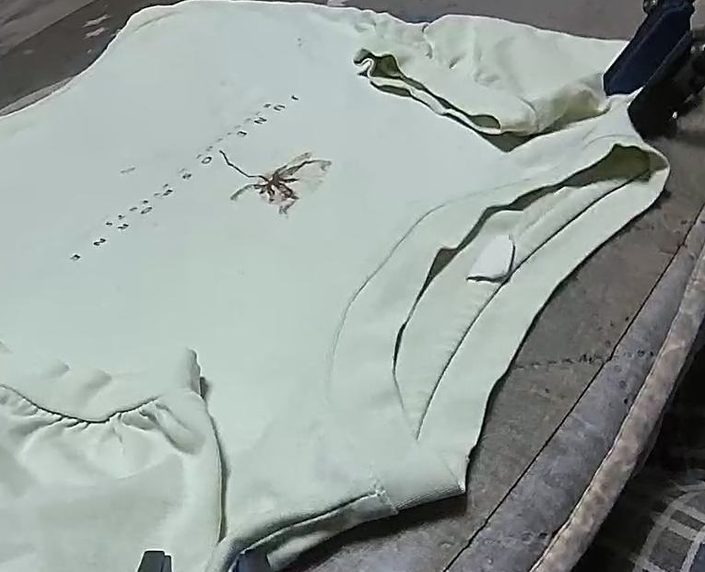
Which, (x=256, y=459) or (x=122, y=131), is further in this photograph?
(x=122, y=131)

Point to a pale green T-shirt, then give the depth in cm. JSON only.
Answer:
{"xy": [200, 199], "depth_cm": 30.2}

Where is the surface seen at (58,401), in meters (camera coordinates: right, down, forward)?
(-0.092, 0.035, 0.198)

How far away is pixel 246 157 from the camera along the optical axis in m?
0.322

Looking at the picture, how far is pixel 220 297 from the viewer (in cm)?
24.4

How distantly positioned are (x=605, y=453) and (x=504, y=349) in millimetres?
44

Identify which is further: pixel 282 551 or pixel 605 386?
pixel 605 386

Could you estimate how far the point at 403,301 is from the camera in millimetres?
220

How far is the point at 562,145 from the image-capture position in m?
0.274

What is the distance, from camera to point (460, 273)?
22.6 cm

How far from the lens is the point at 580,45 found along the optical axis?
0.325 m

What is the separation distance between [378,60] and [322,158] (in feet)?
0.288

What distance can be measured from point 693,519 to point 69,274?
0.284 metres

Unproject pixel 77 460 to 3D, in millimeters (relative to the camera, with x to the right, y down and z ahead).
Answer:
(-78, 49, 179)

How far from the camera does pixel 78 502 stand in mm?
164

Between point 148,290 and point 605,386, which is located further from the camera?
point 148,290

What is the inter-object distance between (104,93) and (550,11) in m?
0.304

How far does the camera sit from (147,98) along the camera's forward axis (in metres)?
0.412
